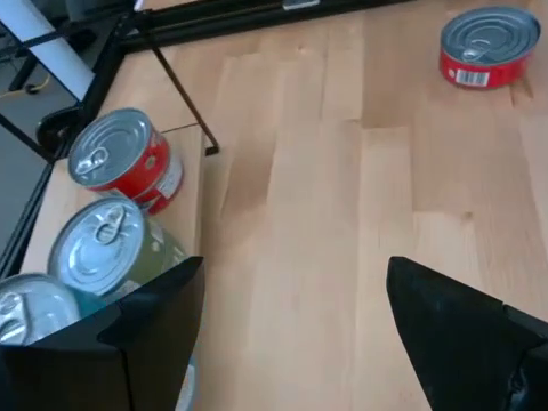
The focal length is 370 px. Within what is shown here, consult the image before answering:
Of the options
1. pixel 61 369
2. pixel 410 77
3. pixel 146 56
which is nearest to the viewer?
pixel 61 369

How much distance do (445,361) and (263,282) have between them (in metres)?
0.263

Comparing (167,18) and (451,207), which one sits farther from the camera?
(167,18)

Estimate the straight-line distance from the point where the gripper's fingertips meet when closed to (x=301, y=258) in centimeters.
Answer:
22.9

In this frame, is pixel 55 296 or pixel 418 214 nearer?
pixel 55 296

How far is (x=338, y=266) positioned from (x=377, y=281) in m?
0.035

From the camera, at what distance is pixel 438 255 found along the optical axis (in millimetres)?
305

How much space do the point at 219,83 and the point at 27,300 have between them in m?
0.373

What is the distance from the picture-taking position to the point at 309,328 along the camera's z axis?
0.995ft

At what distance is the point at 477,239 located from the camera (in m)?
0.302

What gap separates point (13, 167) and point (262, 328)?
2.182 metres

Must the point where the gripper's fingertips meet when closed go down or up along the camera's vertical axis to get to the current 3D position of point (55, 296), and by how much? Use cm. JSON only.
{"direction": "down", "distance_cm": 2.7}

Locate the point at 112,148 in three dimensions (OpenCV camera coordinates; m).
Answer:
(-0.143, -0.050, 0.324)

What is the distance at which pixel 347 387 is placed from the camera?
0.275m

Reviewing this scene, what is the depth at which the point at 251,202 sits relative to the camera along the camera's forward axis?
382 millimetres

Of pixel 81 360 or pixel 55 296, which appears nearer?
pixel 81 360

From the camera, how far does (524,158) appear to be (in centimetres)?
32.6

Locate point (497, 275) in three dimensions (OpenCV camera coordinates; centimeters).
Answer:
(17.1, 5.4, 28.5)

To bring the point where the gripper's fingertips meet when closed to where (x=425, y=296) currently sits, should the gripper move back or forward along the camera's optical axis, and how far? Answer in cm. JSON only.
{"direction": "back", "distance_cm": 2.4}

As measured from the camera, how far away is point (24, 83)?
7.525 feet

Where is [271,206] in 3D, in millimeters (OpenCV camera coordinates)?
(-3, 1, 373)

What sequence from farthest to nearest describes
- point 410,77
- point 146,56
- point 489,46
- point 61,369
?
point 146,56, point 410,77, point 489,46, point 61,369

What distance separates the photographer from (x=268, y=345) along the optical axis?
0.305 metres

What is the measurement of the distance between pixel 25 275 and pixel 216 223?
20.0 centimetres

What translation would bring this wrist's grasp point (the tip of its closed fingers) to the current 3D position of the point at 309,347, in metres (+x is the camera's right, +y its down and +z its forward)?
(0.021, 0.094, 0.186)

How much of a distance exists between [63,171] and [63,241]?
175 millimetres

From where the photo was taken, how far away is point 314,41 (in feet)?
1.581
